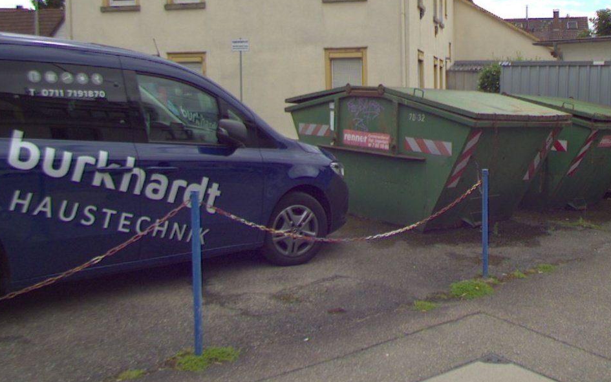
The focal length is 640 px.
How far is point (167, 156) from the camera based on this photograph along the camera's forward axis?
4.76m

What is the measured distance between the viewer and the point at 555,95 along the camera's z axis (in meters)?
8.50

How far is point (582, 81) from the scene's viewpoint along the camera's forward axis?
10036 millimetres

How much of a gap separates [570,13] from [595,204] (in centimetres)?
6823

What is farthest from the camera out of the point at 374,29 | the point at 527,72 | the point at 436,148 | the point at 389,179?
the point at 374,29

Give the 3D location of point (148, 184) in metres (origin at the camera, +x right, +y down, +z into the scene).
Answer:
(-1.08, -0.05, 4.67)

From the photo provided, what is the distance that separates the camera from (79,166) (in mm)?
4333

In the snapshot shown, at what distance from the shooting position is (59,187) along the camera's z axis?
14.1 ft

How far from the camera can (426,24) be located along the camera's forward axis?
18941mm

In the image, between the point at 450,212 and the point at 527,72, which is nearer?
the point at 450,212

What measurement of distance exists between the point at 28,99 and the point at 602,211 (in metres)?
7.05

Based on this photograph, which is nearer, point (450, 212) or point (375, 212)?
point (450, 212)

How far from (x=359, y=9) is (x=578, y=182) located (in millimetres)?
9426

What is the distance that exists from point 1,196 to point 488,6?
1024 inches

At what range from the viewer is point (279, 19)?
17124 mm

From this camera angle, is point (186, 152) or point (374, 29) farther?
point (374, 29)

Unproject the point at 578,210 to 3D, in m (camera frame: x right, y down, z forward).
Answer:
(3.70, 0.27, 8.41)

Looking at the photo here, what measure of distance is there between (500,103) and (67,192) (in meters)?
4.45

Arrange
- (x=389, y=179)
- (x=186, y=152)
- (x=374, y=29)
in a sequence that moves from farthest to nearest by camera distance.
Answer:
(x=374, y=29) > (x=389, y=179) > (x=186, y=152)

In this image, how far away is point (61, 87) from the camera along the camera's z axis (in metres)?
4.32

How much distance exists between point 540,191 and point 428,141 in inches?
98.9

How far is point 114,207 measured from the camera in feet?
15.0

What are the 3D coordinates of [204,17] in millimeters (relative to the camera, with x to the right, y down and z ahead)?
(-2750, -4612, 17804)
